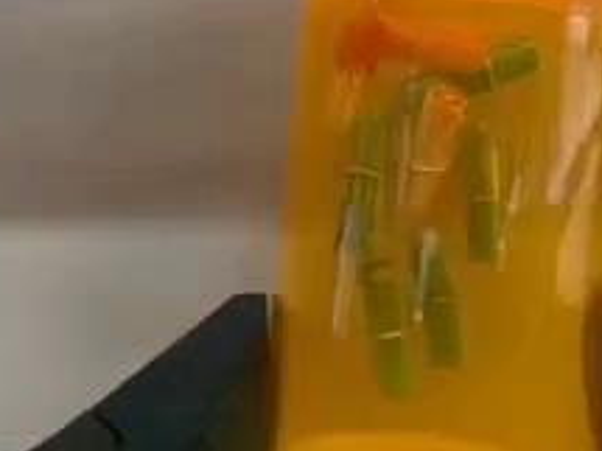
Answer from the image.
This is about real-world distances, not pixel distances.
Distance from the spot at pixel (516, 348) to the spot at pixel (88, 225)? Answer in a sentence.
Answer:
From the spot at pixel (88, 225) to the spot at pixel (516, 348) it is 2.7 inches.
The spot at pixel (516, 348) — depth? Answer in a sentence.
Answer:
The spot at pixel (516, 348) appears at a camera distance of 3.6 inches.
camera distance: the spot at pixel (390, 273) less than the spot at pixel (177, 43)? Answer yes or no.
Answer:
yes
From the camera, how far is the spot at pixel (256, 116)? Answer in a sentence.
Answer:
The camera is separated from the spot at pixel (256, 116) by 5.1 inches.
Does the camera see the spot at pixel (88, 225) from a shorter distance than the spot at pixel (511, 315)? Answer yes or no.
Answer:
no
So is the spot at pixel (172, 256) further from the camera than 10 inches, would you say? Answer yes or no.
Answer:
no
